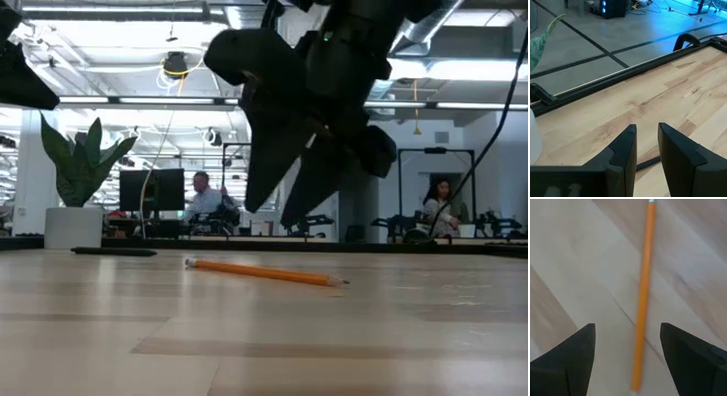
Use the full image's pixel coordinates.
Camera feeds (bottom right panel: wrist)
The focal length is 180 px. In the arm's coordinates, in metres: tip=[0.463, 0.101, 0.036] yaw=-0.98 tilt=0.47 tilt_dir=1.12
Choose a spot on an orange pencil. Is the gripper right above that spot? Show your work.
Orange pencil: pixel (643, 292)
Going straight down, the gripper lands at: (636, 322)
Offset right in the picture ~ 0.006 m
Offset up in the picture ~ 0.026 m
Picture right, in the arm's axes = (cos(yaw), sin(yaw)) = (cos(-0.98), sin(-0.98)) = (0.557, -0.830)
Picture up, in the arm's axes = (-sin(yaw), cos(yaw)) = (0.830, 0.557)
Move = offset right * picture right + offset up * picture up = 0.006 * (0.557, -0.830) + 0.026 * (0.830, 0.557) = (0.025, 0.010) m
Target = tip + move = (0.463, 0.101) + (0.025, 0.010) = (0.488, 0.111) m
Distance to move = sqrt(0.025**2 + 0.010**2) = 0.027 m
Lined up (within 0.02 m)? 0.027 >= 0.02, so no
